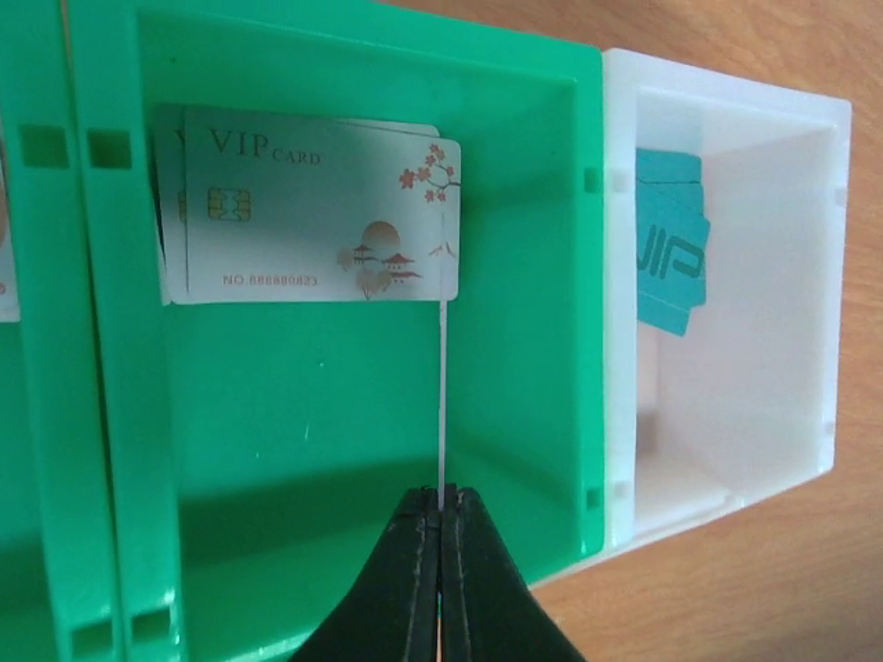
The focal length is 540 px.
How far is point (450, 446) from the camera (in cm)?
21.6
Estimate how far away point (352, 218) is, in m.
0.17
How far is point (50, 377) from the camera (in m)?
0.09
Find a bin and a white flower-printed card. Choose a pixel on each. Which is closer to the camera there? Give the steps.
Bin: at (60, 606), depth: about 9.7 cm
White flower-printed card: at (311, 210), depth: about 16.2 cm
Comparison: 9.7 < 16.2
Closer to the camera: bin
